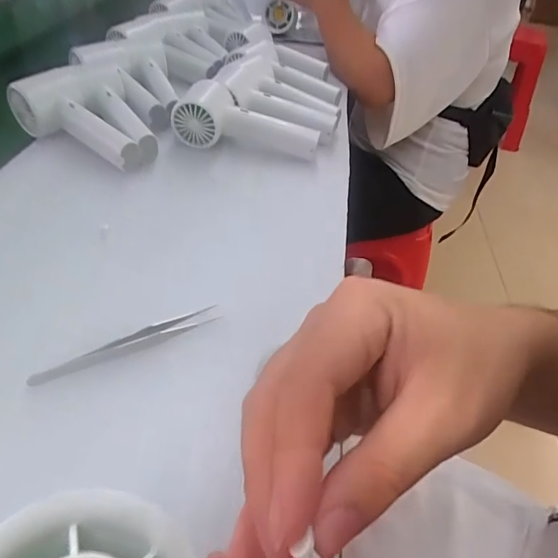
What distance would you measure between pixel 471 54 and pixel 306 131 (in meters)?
0.454

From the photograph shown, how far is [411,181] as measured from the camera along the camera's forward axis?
32.61 inches

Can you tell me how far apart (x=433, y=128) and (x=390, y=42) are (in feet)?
0.594

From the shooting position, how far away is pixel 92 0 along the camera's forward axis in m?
1.067

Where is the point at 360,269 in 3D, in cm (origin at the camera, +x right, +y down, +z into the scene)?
(23.7, -2.8, 135.9)

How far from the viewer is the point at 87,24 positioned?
1.135m

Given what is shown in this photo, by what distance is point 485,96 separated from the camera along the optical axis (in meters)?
0.824

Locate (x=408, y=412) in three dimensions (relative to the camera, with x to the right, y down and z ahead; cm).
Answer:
(4.3, 4.4, 15.6)

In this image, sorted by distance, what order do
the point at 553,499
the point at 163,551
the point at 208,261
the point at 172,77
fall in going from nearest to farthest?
the point at 163,551
the point at 553,499
the point at 172,77
the point at 208,261

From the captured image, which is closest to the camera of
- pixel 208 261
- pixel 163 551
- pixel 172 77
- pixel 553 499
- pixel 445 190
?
pixel 163 551

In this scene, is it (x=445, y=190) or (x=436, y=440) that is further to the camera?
(x=445, y=190)

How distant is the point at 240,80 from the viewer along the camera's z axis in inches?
19.76

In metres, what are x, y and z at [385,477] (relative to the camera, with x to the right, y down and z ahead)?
(0.033, 0.061, 0.143)

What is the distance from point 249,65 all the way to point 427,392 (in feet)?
1.530

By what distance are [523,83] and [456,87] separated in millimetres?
1391

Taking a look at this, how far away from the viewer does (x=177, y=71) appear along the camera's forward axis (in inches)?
22.96

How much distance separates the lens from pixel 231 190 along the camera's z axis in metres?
0.552

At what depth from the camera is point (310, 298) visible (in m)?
0.712

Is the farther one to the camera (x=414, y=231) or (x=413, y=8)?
(x=414, y=231)

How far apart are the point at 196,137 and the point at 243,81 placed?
0.272 feet

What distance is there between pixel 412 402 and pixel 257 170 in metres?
0.410

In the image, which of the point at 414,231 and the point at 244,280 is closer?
the point at 244,280

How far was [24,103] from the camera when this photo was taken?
454 millimetres
